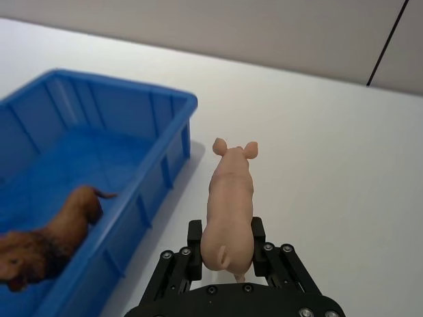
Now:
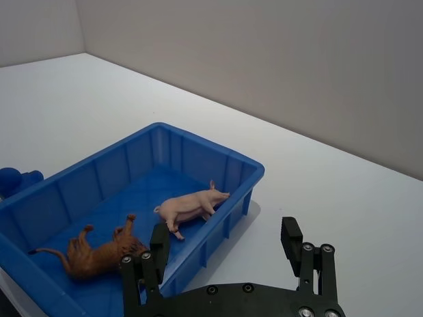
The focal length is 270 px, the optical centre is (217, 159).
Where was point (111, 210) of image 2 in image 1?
[19, 192]
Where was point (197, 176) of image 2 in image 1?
[123, 128]
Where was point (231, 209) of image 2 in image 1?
[163, 152]
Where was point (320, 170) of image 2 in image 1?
[262, 94]
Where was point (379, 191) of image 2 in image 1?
[325, 103]
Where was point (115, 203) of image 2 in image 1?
[23, 183]
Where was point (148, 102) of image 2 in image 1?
[48, 57]
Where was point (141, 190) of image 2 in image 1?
[55, 160]
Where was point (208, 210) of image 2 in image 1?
hidden
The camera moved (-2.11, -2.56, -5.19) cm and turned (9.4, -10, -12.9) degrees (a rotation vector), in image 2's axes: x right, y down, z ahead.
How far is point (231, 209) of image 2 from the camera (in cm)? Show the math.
In image 1: (163, 152)
Lens distortion: small
Without the rotation = (163, 152) rotated by (-9.4, 10, 12.9) degrees = (208, 189)
Disparity in x = 208 - 231 = -23 px
Pixels from centre = 208 - 217 = -9 px
Depth = (focal length · move right - pixels from centre · move ahead) / disparity = (270 · (-2.11) - (-9) · (-5.19)) / (-23) = (-569.7 - 46.71) / (-23) = -616.41 / (-23) = 26.8 cm
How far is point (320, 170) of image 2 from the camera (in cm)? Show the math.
In image 1: (262, 94)
Lens distortion: small
Without the rotation = (262, 94) rotated by (-9.4, 10, 12.9) degrees = (319, 154)
Disparity in y = 154 - 170 = -16 px
Pixels from centre = 154 - 159 = -5 px
Depth = (focal length · move down - pixels from centre · move ahead) / disparity = (270 · (-2.56) - (-5) · (-5.19)) / (-16) = (-691.2 - 25.95) / (-16) = -717.15 / (-16) = 44.8 cm
